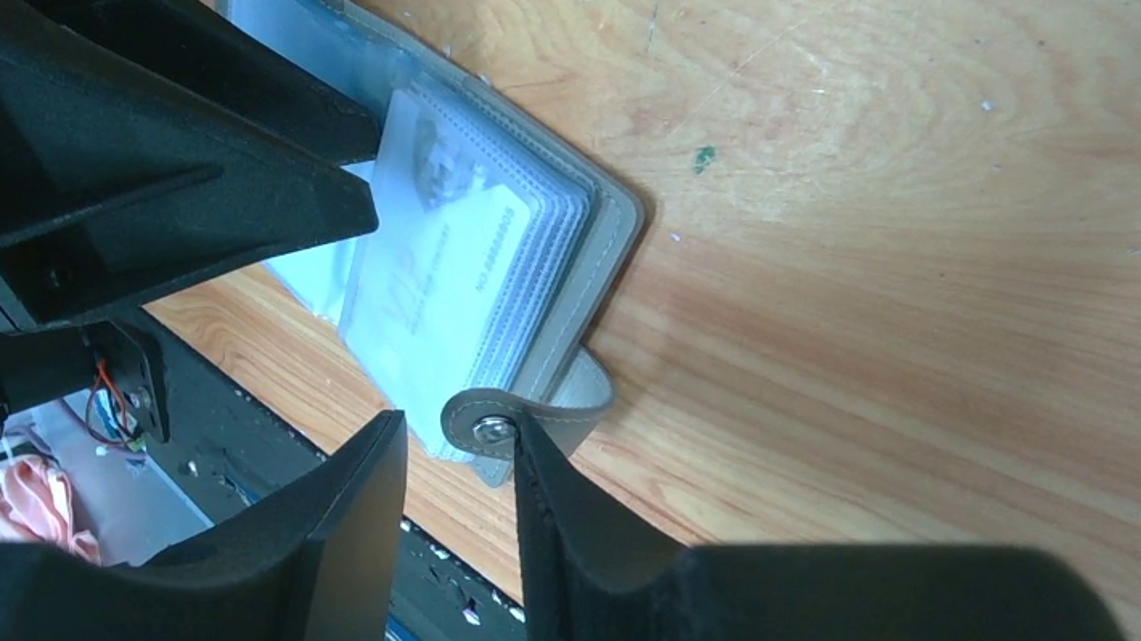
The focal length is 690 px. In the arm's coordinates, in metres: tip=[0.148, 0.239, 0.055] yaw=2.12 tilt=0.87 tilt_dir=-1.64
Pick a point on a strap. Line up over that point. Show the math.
Strap: pixel (481, 413)
Spot straight below the gripper: (461, 423)
Offset right in the picture ≈ 0.004 m
Offset up in the picture ≈ 0.003 m
Picture right, in the arm's axes = (cos(yaw), sin(yaw)) = (cos(2.12), sin(2.12)) = (-0.522, 0.853)
Picture up, in the arm's axes = (-sin(yaw), cos(yaw)) = (-0.853, -0.522)
Move = offset right × picture right + offset up × picture up = 0.004 × (-0.522, 0.853) + 0.003 × (-0.853, -0.522) = (-0.005, 0.002) m
Target = tip + move = (0.148, 0.239) + (-0.005, 0.002) = (0.143, 0.241) m
Length of the move = √((-0.005)² + 0.002²) = 0.005 m
Lined up already (within 0.02 m)? 0.005 < 0.02, so yes
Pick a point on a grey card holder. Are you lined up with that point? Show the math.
Grey card holder: pixel (362, 55)
Spot straight below the gripper: (461, 423)
Offset right in the picture ≈ -0.063 m
Offset up in the picture ≈ 0.074 m
Picture right, in the arm's axes = (cos(yaw), sin(yaw)) = (cos(2.12), sin(2.12)) = (-0.522, 0.853)
Picture up, in the arm's axes = (-sin(yaw), cos(yaw)) = (-0.853, -0.522)
Move = offset right × picture right + offset up × picture up = -0.063 × (-0.522, 0.853) + 0.074 × (-0.853, -0.522) = (-0.030, -0.092) m
Target = tip + move = (0.148, 0.239) + (-0.030, -0.092) = (0.118, 0.147) m
Length of the move = √((-0.030)² + (-0.092)²) = 0.097 m
Lined up (within 0.02 m)? 0.097 ≥ 0.02, so no
